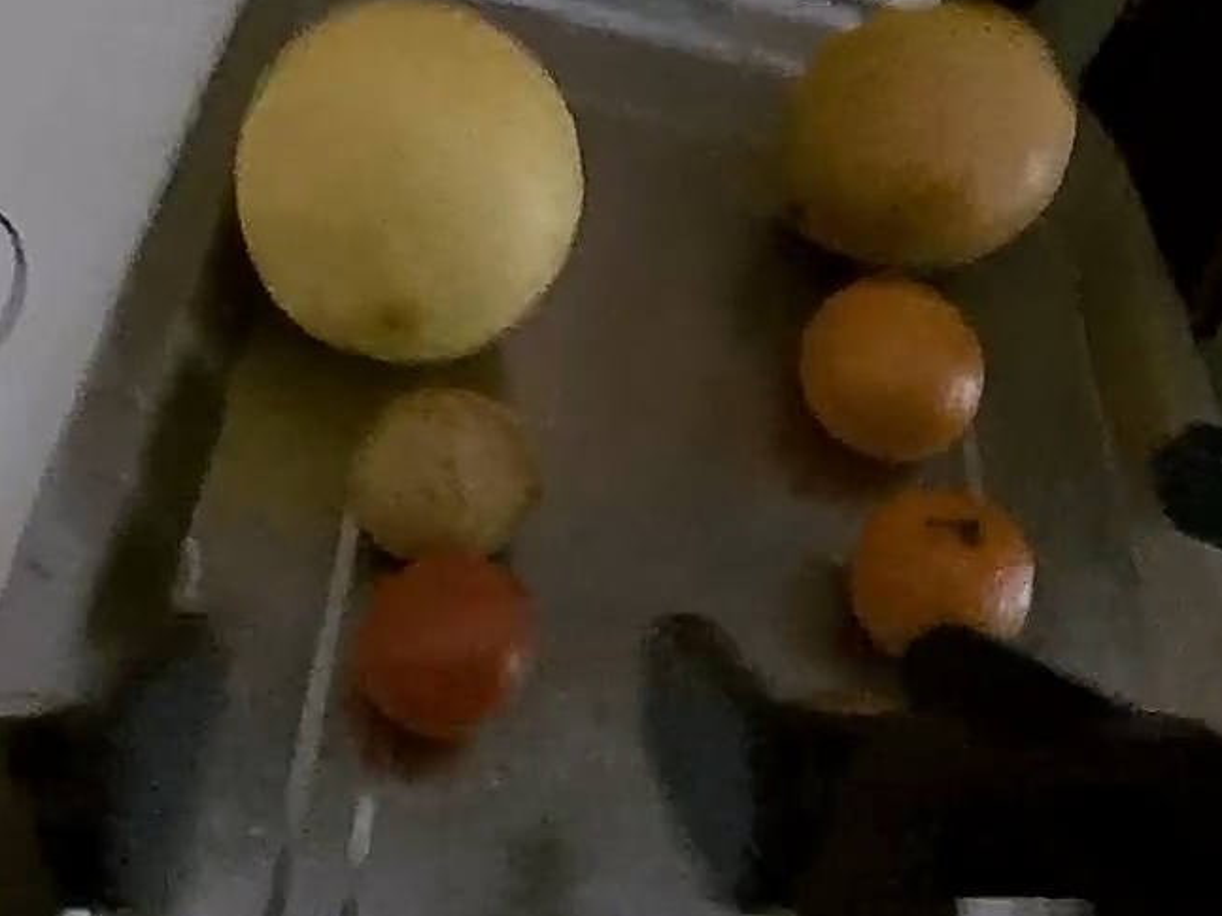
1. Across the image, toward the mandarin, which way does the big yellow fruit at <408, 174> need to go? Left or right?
Right.
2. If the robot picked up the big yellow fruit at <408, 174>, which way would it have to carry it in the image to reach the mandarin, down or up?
Down.
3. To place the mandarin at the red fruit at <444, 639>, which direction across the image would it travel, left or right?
Left.
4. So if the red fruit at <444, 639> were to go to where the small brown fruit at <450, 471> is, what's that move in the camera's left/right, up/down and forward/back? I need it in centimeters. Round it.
Right by 0 cm / up by 2 cm / forward by 1 cm.
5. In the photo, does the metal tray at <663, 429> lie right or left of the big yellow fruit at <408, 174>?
Right.
